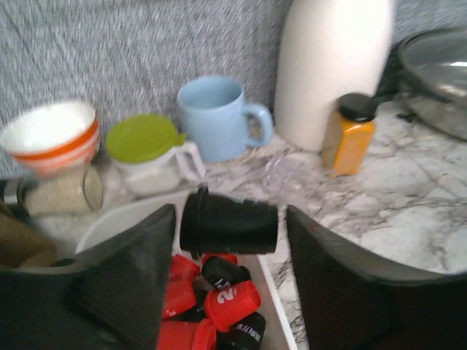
Q: does the blue mug fall within 0.4 m of gripper tips
(a) No
(b) Yes
A: (b)
Q: The gripper must shift which way to line up with the amber bottle, left or right?
(a) right
(b) left
A: (a)
Q: From the jaws, how far left or right is the coarser olive-brown cloth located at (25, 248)?
(a) right 0.23 m
(b) left 0.23 m
A: (b)
Q: How far does the TCP still need to travel forward to reach the level of the coarser olive-brown cloth? Use m. A rough figure will do.
A: 0.06 m
Q: For this image, determine the depth of the amber bottle.
(a) 0.57 m
(b) 0.33 m
A: (b)
